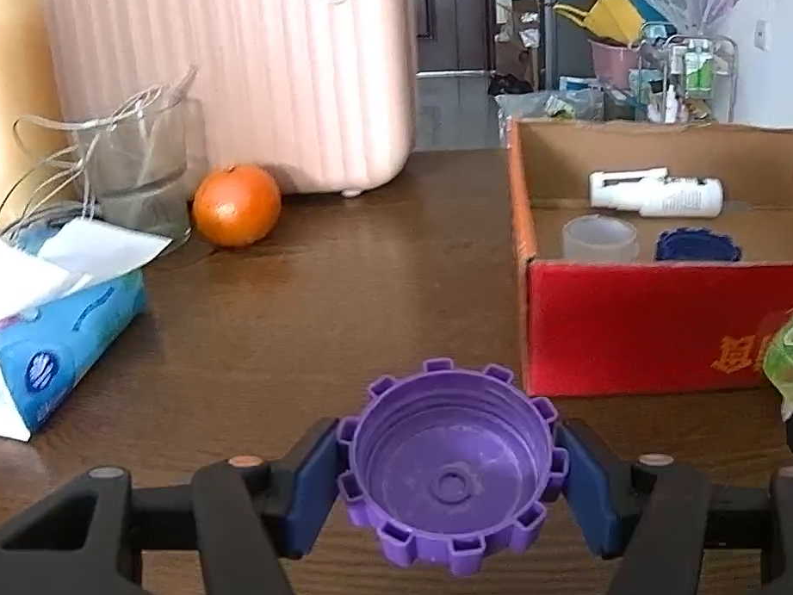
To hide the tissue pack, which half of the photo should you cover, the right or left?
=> left
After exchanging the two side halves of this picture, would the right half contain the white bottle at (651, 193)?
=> no
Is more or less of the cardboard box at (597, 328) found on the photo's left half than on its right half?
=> less
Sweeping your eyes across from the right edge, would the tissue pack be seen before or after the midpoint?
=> after
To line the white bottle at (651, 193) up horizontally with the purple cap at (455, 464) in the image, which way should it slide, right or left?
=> left
